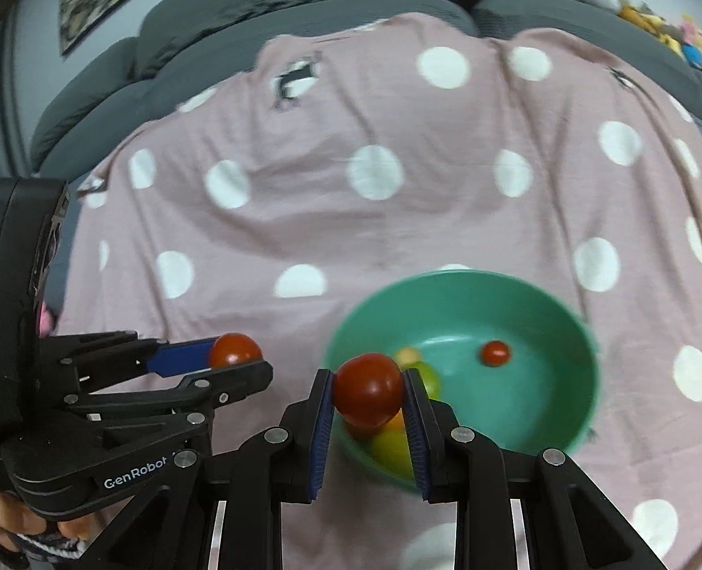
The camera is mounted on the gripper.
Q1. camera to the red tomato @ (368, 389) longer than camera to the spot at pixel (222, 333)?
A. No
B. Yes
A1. A.

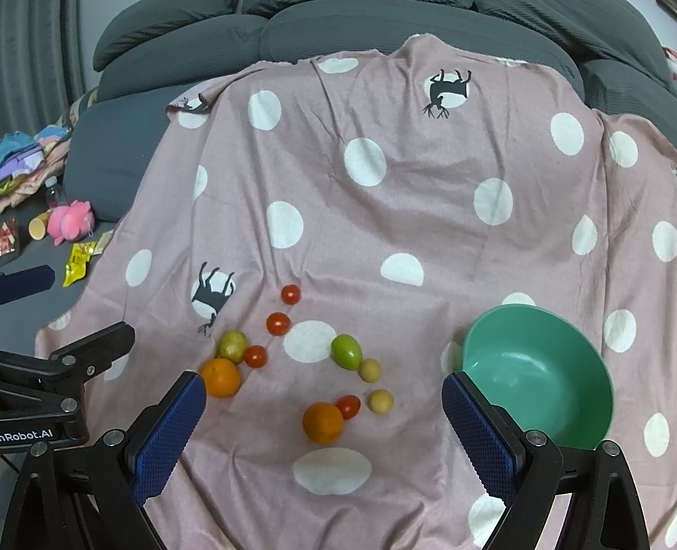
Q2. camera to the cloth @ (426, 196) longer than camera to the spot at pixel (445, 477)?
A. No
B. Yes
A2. B.

